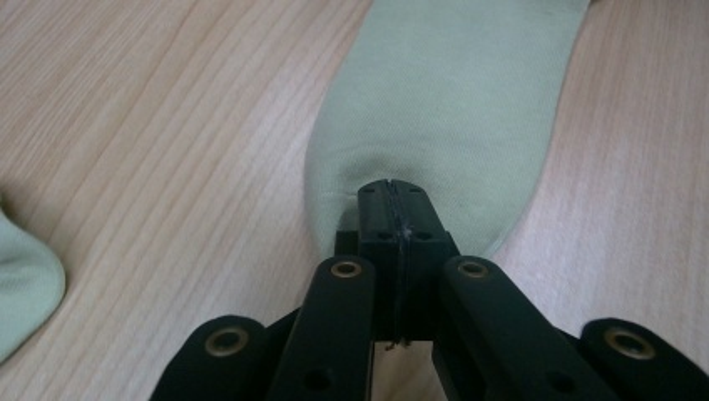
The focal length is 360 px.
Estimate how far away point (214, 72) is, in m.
0.14
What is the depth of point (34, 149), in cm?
13.5
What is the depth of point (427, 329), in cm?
7.9
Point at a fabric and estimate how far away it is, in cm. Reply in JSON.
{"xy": [438, 109], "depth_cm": 11.0}
